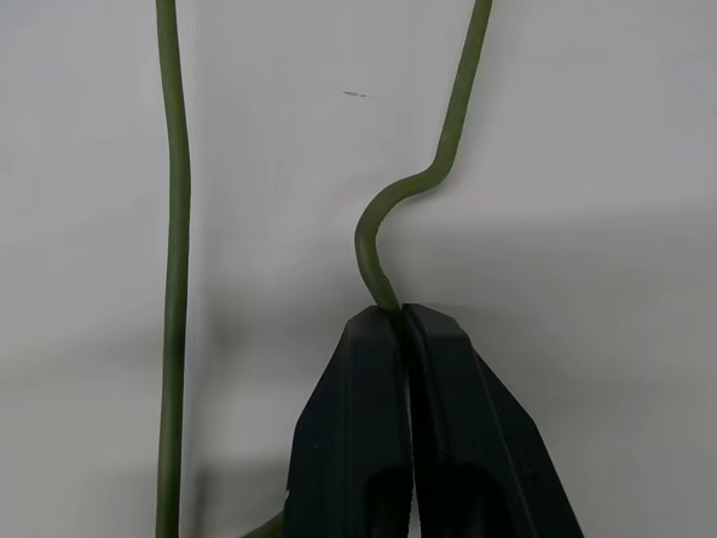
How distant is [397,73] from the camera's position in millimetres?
116

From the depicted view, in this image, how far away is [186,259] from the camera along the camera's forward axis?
0.344ft

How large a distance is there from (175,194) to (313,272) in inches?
1.45

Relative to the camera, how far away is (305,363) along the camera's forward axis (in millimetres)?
102

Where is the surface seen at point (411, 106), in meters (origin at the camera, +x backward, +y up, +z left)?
(-0.113, 0.038, -0.013)

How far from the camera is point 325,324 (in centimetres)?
10.3

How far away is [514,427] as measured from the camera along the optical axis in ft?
0.22

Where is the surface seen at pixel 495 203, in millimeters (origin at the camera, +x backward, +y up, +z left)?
(-106, 14, -30)

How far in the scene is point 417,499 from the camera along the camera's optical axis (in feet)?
0.26

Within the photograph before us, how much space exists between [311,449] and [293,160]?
70mm

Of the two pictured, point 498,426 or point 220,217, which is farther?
point 220,217

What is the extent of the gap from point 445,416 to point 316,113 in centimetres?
7.9

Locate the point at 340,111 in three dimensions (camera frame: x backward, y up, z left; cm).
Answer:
(-11.4, 3.8, 0.4)

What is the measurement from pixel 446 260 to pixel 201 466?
67 mm

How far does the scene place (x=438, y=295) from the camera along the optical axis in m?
0.10

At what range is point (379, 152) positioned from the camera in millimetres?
111

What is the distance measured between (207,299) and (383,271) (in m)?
0.04

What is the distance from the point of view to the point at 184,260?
0.10m

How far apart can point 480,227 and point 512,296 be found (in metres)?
0.02

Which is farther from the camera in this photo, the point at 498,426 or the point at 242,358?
the point at 242,358
